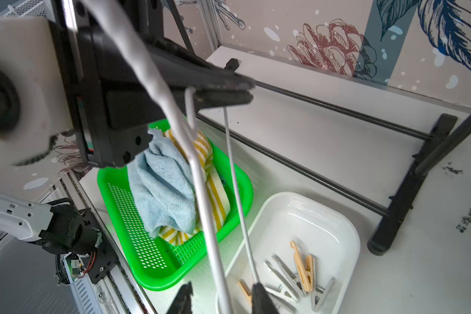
Measure how far the light-blue towel at x=161, y=181 is from the gripper's fingertips.
1. 8 centimetres 2. 35 centimetres 3. 17 centimetres
2. 35 centimetres
How distant is the yellow-striped towel at x=173, y=236 from the gripper fingertips?
1. 37 centimetres 2. 59 centimetres
1. 37 centimetres
